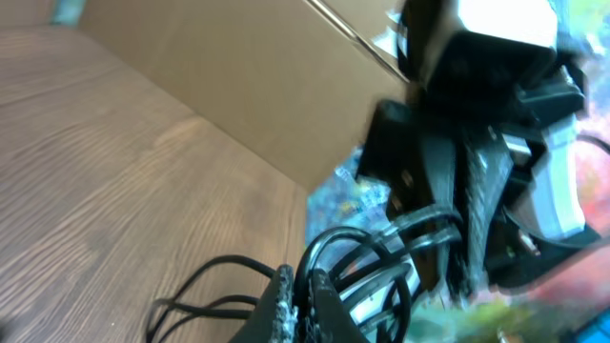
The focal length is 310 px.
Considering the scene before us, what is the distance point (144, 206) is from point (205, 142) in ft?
1.009

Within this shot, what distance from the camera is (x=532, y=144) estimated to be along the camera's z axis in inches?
6.97

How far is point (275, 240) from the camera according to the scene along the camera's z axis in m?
0.725

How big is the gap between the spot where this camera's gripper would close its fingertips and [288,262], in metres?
0.629

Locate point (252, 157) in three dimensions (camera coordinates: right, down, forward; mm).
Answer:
(-161, -43, 932)

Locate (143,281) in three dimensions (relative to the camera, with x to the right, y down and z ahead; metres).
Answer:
(-0.242, 0.163, 0.458)

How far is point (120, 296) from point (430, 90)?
1.524 feet

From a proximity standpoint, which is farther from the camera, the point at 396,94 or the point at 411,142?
the point at 396,94

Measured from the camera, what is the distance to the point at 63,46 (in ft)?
2.390

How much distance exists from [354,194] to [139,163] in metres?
0.641

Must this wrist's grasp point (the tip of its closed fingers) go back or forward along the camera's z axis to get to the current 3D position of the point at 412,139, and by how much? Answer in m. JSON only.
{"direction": "forward", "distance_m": 0.080}

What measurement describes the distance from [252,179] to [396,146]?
68.9 centimetres

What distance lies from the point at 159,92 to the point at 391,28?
643mm

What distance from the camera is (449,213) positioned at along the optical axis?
0.477ft

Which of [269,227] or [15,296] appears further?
[269,227]

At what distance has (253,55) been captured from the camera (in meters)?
0.823

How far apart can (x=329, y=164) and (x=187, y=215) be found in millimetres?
484

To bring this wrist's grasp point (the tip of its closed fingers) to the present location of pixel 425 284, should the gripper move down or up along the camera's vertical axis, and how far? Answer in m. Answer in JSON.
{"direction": "down", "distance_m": 0.018}

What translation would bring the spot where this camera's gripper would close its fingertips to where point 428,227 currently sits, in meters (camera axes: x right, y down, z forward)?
(0.059, -0.008, 0.050)

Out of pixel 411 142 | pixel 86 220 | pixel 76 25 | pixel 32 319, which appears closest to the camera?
pixel 411 142

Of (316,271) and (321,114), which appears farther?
(321,114)

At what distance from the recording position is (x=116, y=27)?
809mm

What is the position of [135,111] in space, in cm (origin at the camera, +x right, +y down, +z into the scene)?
(-40.2, -14.2, 72.8)

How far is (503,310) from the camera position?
1.257m

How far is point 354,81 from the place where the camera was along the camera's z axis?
84.0 cm

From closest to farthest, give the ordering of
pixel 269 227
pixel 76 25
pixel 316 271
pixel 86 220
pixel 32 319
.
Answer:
pixel 316 271 < pixel 32 319 < pixel 86 220 < pixel 269 227 < pixel 76 25

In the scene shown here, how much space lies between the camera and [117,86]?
0.754 meters
